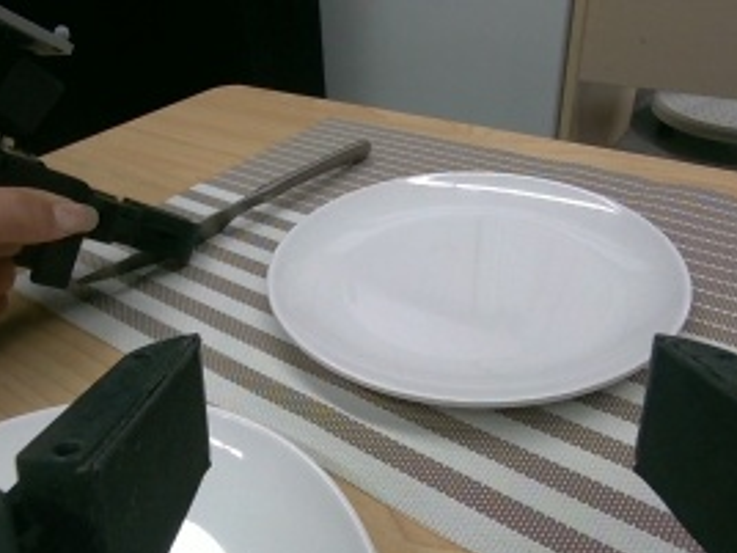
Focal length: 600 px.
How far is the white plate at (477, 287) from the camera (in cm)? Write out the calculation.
Physical size ~ 19.2 cm
Edge pixels: (270, 290), (688, 290)
Apparent size = 688 - 270 = 418 px
Depth = focal length * physical size / apparent size = 600 * 19.2 / 418 = 27.6 cm
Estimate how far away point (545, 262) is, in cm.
31.5
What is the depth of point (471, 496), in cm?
21.1
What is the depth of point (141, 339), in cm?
29.5
